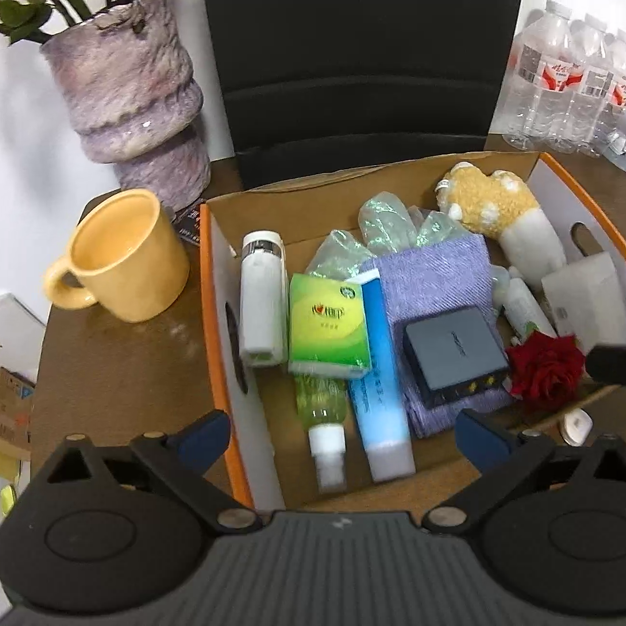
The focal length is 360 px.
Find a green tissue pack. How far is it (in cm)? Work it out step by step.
Position in the image: (329, 337)
Edge pixels: (290, 326), (366, 326)
Size in pixels = 366 - 290 = 76 px
Physical size ≈ 4.8 cm
Distance from the camera = focal length · physical size / size in pixels = 360 · 4.8 / 76 = 22.7 cm
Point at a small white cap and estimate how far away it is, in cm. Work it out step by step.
Position in the image: (391, 462)
Edge pixels: (369, 465), (413, 455)
Size in pixels = √((413 - 369)² + (465 - 455)²) = 45 px
Physical size ≈ 2.7 cm
Distance from the camera = focal length · physical size / size in pixels = 360 · 2.7 / 45 = 21.6 cm
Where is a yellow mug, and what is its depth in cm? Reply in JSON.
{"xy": [129, 261], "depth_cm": 22.8}
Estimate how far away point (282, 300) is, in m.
0.236
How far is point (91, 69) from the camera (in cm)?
17.3
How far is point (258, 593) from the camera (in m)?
0.041
